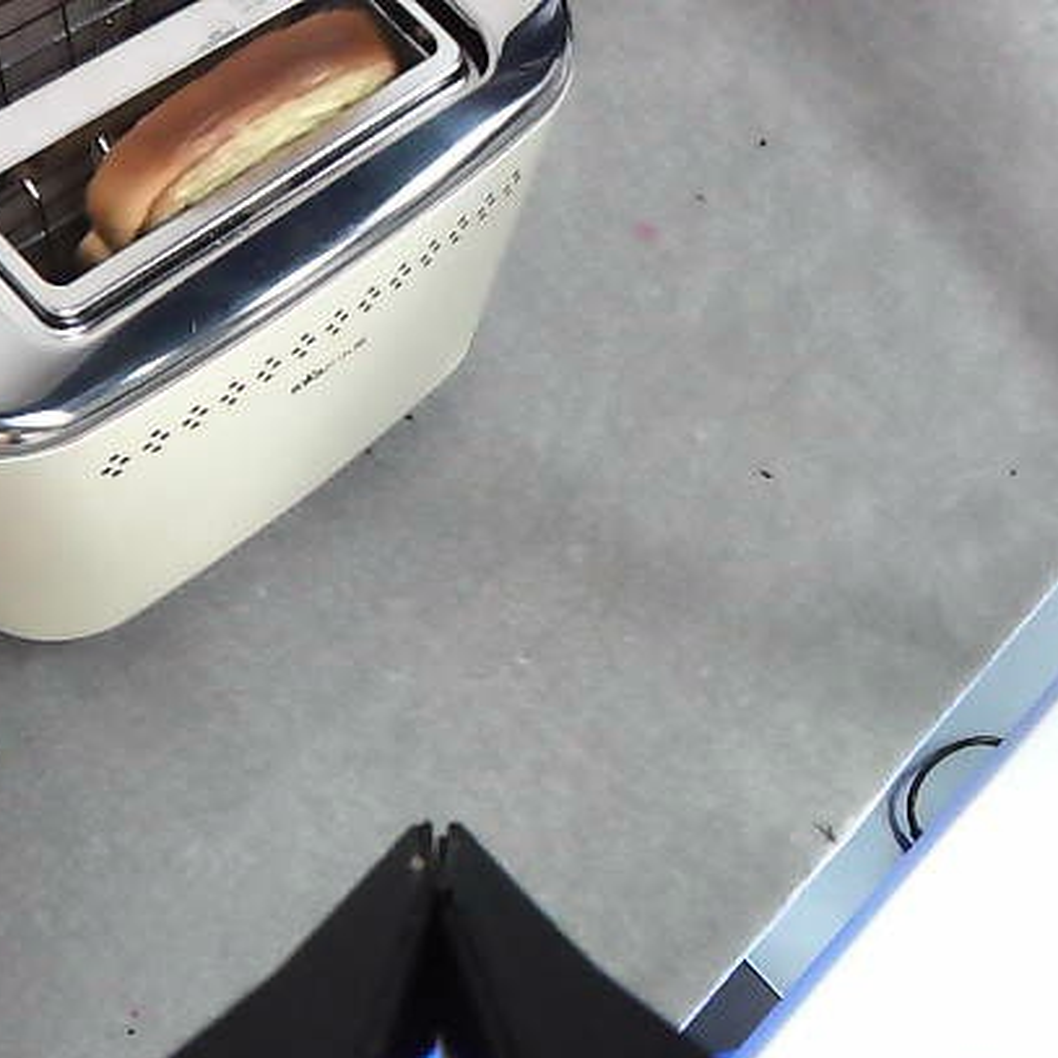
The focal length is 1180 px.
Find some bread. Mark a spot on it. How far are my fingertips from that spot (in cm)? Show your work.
Where the fingertips would meet: pixel (444, 909), depth ≈ 12.3 cm
Bread: pixel (232, 113), depth ≈ 31.7 cm
Forward = object depth − fingertip depth = 31.7 − 12.3 = 19.4 cm
Right of the fingertips ≈ -5.5 cm
Down from the fingertips ≈ -16.7 cm
Straight-line distance = √(forward² + right² + down²) = √(19.4² + (-5.5)² + (-16.7)²) = 26.2 cm
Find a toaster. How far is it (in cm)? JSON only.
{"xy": [107, 443], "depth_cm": 30.8}
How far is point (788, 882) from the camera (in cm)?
47.5
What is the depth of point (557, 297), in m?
0.547
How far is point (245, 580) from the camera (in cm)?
47.6
